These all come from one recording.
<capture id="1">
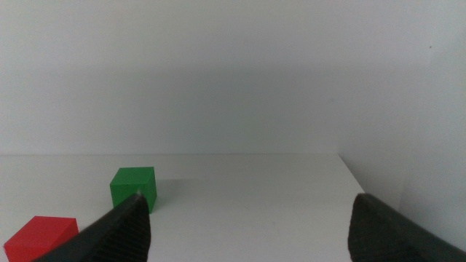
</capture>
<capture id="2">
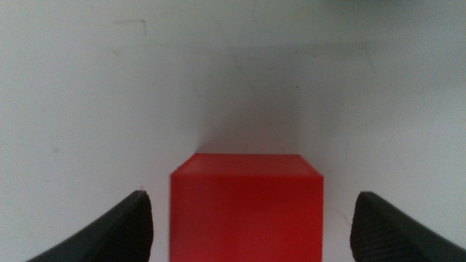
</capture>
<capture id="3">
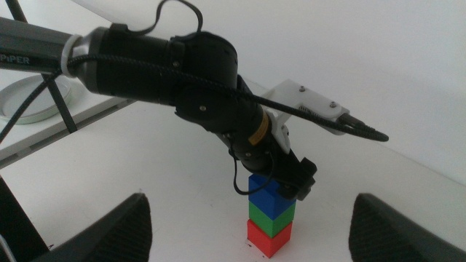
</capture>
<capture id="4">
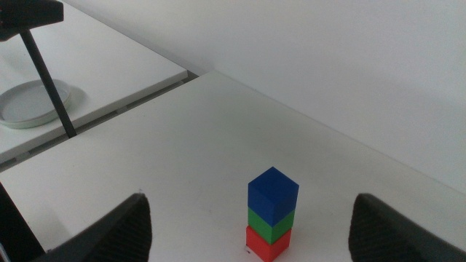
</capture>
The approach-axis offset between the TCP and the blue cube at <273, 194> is 0.279 metres.
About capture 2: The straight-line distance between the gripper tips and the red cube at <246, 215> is 0.013 metres.
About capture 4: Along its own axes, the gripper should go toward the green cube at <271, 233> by 0.050 metres right and 0.225 metres down.
